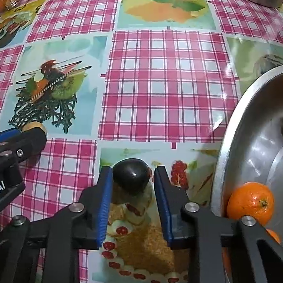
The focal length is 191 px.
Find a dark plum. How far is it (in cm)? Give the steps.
Pixel: (131, 176)
Edge pixels: (118, 162), (145, 187)
Size in pixels = √((145 - 118)² + (187 - 162)²) = 37 px
Physical size ≈ 2.6 cm
Depth = focal length · physical size / size in pixels = 191 · 2.6 / 37 = 13.4 cm
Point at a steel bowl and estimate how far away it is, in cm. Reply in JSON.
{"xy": [234, 132], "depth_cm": 11.1}
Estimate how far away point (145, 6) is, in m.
0.204
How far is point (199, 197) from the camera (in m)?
0.129
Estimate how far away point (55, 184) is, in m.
0.145
